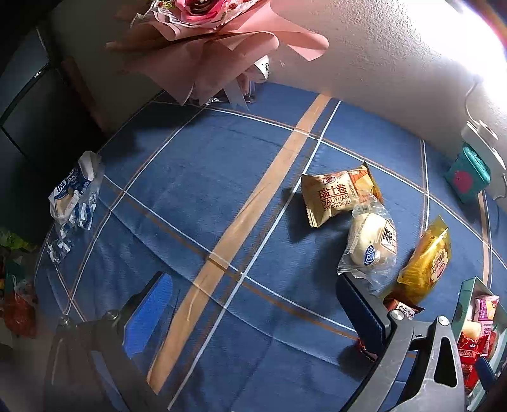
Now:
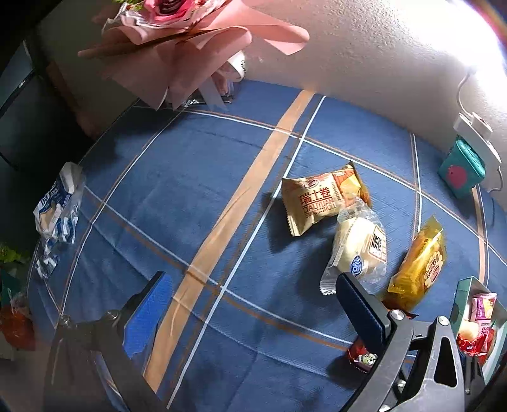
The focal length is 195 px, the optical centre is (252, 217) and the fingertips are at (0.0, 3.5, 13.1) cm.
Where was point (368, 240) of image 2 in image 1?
[380, 233]
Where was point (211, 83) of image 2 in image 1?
[235, 83]
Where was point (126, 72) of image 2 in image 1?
[155, 66]
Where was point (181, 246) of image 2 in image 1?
[202, 234]
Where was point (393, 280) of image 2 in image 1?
[401, 273]
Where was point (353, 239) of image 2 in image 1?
[366, 231]
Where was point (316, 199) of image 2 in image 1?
[333, 194]
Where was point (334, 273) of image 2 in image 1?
[349, 261]
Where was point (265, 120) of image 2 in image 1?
[285, 121]
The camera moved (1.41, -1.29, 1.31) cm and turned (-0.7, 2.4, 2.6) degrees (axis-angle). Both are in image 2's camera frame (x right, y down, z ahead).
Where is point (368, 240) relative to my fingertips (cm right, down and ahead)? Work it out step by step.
Match in image 1: (380, 233)
Lens distortion: too large to triangulate
Depth: about 14.7 cm
Right of the camera: about 10.1 cm
Down from the camera: about 2.0 cm
Offset = (right, down, depth) - fingertips = (10.1, 2.0, 14.7) - (0.0, 3.5, 13.1) = (10.1, -1.5, 1.6) cm
If I closed now, would that point be between the fingertips? no
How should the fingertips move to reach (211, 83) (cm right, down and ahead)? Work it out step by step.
Match in image 1: (235, 83)
Lens distortion: too large to triangulate
Depth: about 23.4 cm
Right of the camera: about -6.1 cm
Down from the camera: about -19.9 cm
Offset = (right, down, depth) - fingertips = (-6.1, -19.9, 23.4) - (0.0, 3.5, 13.1) = (-6.1, -23.4, 10.3) cm
If I closed now, would that point be between the fingertips? no
